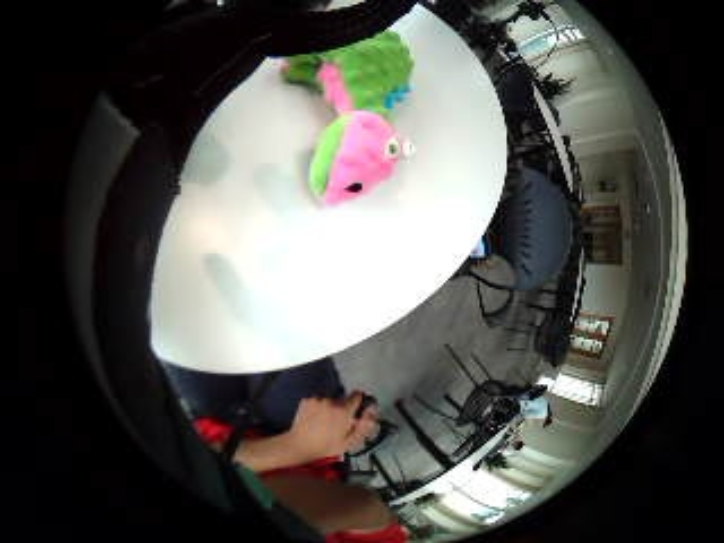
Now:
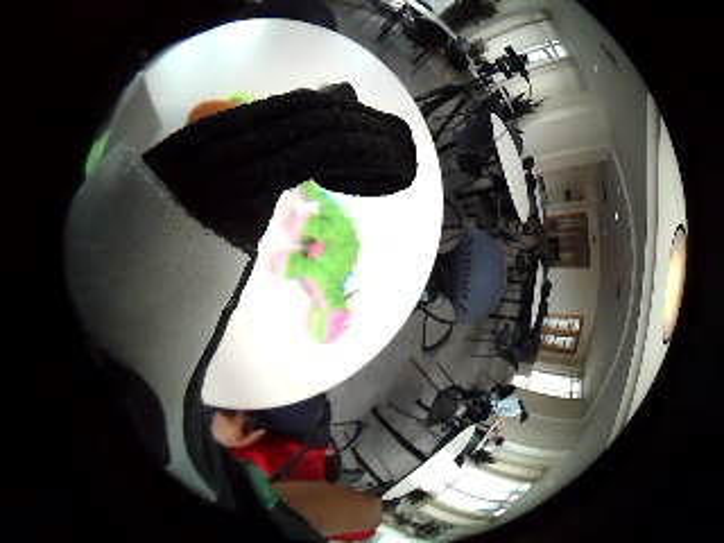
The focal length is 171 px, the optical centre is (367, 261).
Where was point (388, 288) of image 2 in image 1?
[454, 153]
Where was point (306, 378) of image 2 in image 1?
[280, 296]
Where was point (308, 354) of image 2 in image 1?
[293, 226]
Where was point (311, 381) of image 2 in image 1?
[290, 304]
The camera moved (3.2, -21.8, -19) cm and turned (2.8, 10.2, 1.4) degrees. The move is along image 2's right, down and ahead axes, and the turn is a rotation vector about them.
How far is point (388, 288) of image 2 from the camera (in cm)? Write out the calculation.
Same point in image 1: (454, 153)
Lens distortion: too large to triangulate
Depth ≈ 42.3 cm
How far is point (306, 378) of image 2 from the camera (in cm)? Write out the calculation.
Same point in image 1: (280, 296)
Lens distortion: too large to triangulate
Depth ≈ 31.5 cm
